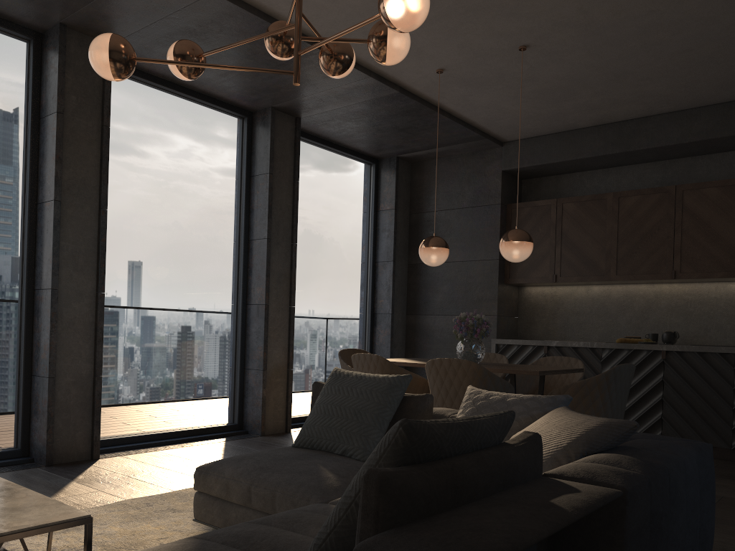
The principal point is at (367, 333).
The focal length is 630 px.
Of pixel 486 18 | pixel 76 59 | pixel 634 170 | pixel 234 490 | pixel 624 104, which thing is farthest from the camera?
pixel 634 170

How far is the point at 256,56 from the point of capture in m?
4.72

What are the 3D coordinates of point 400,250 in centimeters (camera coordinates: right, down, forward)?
(39, -98, 741)

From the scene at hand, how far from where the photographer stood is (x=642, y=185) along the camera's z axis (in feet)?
20.8

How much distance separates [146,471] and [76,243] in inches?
65.4

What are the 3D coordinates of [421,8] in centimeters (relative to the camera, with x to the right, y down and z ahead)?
(19, -116, 227)

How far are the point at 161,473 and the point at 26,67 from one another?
2962mm

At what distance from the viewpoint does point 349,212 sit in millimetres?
7088

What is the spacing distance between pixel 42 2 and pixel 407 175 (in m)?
4.28

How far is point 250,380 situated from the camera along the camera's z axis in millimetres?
5876

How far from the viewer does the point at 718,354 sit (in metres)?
5.34

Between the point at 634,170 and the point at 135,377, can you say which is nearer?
the point at 135,377

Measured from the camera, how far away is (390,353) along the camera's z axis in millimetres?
7258

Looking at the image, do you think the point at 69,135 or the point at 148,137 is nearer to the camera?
the point at 69,135

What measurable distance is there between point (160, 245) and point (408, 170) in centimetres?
334

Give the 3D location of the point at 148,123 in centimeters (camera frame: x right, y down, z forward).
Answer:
(-177, -171, 514)

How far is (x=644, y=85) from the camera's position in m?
5.14

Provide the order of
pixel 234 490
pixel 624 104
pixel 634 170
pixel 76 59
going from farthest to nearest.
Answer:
1. pixel 634 170
2. pixel 624 104
3. pixel 76 59
4. pixel 234 490

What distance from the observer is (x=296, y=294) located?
6.48 metres

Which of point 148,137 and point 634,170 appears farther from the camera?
point 634,170

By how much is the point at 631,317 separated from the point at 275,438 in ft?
12.2

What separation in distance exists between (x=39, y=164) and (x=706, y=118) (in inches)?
213

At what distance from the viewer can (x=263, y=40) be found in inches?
175
